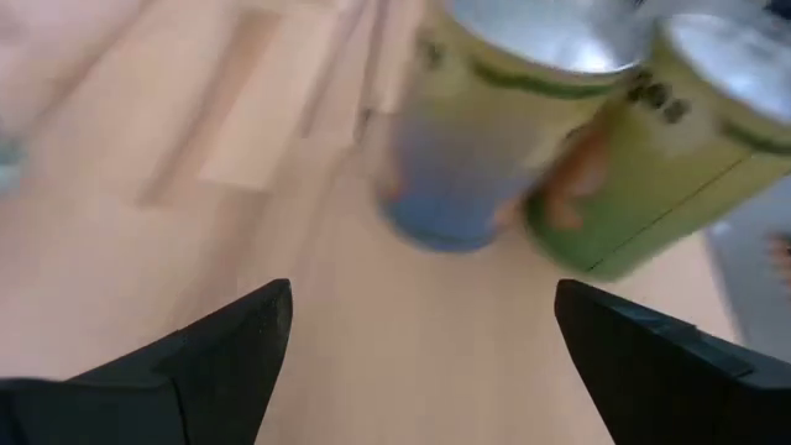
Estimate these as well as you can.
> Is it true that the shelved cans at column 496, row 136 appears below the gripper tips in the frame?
No
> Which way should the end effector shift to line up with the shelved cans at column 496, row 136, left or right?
Right
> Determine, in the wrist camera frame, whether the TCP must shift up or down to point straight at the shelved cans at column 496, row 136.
Up
